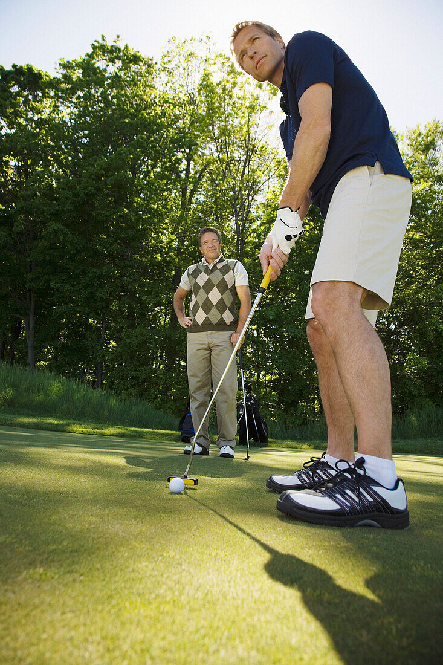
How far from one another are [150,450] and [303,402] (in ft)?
49.5

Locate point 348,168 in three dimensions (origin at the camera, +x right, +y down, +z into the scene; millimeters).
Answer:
(504, -649, 1981)

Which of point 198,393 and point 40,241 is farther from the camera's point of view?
point 40,241

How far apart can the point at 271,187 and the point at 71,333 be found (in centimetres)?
1011

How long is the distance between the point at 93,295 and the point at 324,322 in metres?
17.5

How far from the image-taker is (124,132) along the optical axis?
19531mm

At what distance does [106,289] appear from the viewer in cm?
1855

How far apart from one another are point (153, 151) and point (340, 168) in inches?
730

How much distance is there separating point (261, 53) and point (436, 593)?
2352 mm

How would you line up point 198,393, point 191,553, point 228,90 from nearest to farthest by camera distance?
point 191,553 < point 198,393 < point 228,90

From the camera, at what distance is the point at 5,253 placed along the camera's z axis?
2011 cm

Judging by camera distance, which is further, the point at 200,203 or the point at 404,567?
the point at 200,203

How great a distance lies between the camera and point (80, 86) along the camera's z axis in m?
19.7

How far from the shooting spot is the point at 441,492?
2371 millimetres

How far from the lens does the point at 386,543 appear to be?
1.30 meters

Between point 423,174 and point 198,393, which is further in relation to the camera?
point 423,174

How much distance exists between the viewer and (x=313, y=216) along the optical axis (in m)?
18.5

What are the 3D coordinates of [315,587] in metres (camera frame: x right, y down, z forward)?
(0.17, 0.47, 0.91)

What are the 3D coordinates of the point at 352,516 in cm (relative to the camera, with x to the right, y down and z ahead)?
(41, 58, 157)

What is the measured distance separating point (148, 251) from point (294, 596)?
19303 mm

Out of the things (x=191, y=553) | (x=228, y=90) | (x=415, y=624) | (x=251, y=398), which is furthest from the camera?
(x=228, y=90)

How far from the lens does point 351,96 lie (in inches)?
82.5

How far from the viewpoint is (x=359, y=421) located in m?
1.74
